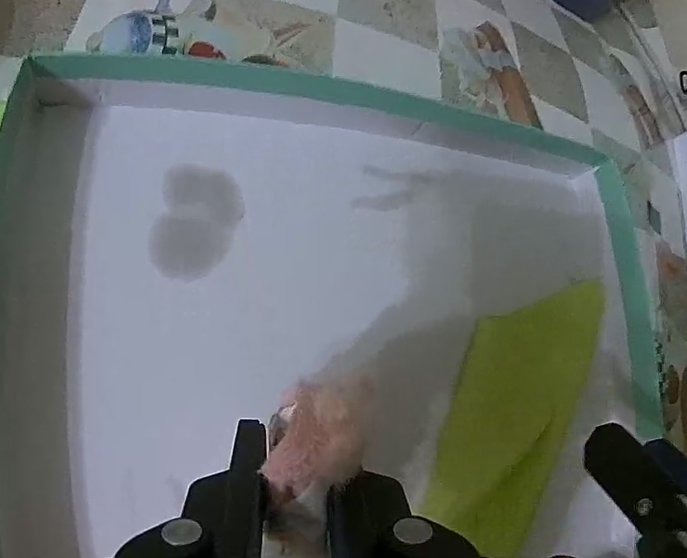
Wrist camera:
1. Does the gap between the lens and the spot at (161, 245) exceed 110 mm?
Yes.
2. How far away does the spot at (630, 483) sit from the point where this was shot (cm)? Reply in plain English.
From the lens, the spot at (630, 483) is about 12.8 cm away.
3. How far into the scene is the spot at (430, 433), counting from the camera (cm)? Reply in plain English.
Along the camera's viewing axis, the spot at (430, 433) is 19.6 cm out.
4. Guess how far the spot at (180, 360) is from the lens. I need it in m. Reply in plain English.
The spot at (180, 360) lies at roughly 0.164 m from the camera.
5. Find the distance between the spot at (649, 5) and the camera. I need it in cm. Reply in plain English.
Seen from the camera, the spot at (649, 5) lies at a depth of 42.0 cm.
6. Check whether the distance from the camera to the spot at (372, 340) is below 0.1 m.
No.
